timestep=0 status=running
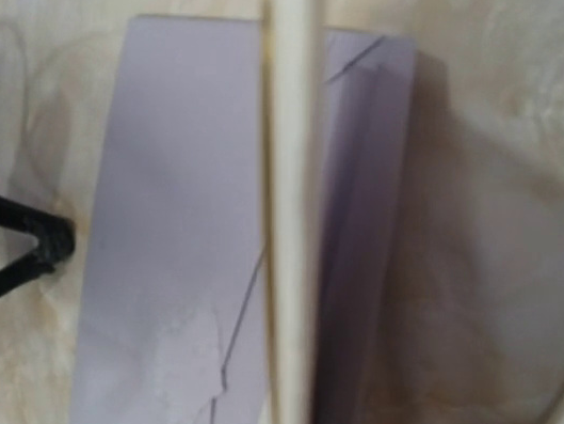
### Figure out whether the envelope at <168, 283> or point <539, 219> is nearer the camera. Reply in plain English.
It looks like point <539, 219> is nearer.

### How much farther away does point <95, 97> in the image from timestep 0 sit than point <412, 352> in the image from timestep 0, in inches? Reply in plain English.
Close to 3.5 inches.

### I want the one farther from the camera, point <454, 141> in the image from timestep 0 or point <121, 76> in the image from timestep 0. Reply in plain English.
The more distant is point <121, 76> in the image from timestep 0.

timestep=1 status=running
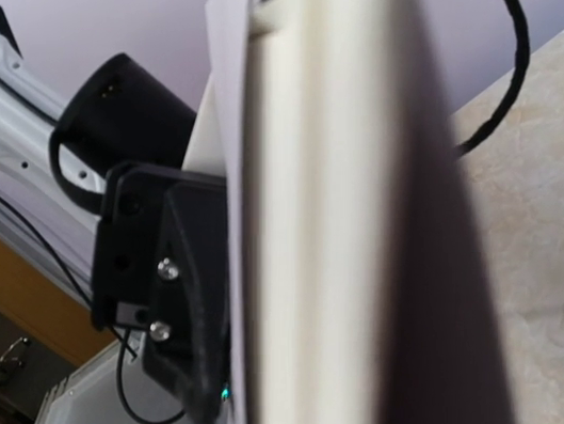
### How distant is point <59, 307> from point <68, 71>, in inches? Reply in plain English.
44.8 inches or so.

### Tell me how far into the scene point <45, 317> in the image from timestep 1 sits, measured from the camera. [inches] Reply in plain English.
It's about 62.2 inches away.

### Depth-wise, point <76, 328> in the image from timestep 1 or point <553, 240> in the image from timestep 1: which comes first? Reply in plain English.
Going with point <553, 240> in the image from timestep 1.

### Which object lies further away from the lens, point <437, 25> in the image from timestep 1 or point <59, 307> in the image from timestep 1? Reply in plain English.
point <59, 307> in the image from timestep 1

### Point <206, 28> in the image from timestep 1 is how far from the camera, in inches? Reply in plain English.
Somewhere near 24.3 inches.

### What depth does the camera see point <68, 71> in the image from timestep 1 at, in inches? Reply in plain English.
Estimated at 24.9 inches.

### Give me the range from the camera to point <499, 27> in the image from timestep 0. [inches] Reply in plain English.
The camera is 4.3 inches from point <499, 27> in the image from timestep 0.

